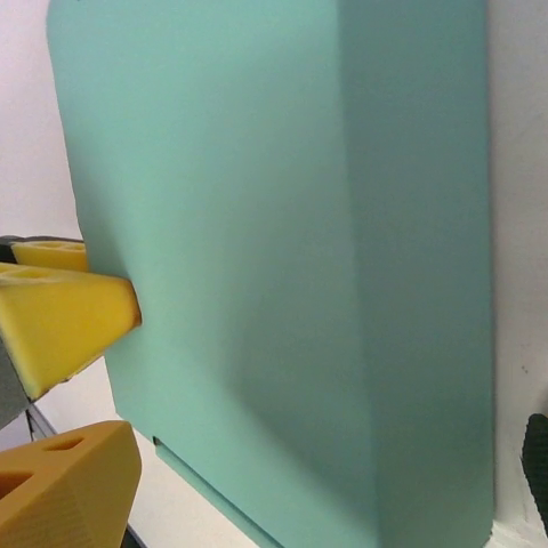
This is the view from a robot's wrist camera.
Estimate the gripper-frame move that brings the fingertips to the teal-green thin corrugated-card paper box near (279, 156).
left 0.4 inches, up 2.3 inches, forward 0.4 inches
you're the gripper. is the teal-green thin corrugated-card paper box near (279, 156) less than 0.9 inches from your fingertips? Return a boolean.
false
